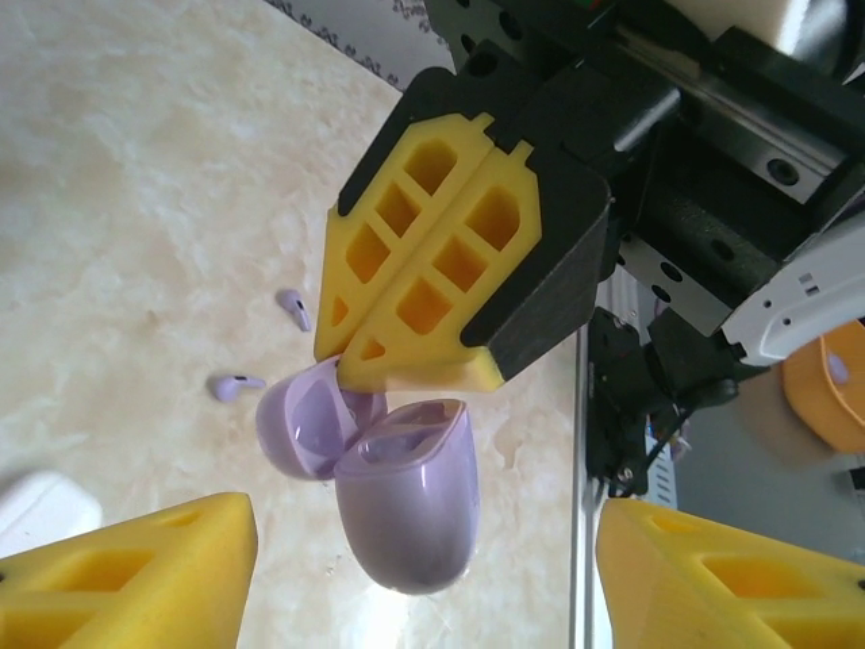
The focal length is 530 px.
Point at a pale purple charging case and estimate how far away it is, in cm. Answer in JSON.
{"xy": [403, 465], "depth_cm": 9.0}
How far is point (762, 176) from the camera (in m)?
0.099
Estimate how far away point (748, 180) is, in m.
0.106
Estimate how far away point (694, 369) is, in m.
0.437
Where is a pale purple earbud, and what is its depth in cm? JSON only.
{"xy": [289, 300], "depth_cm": 39.2}
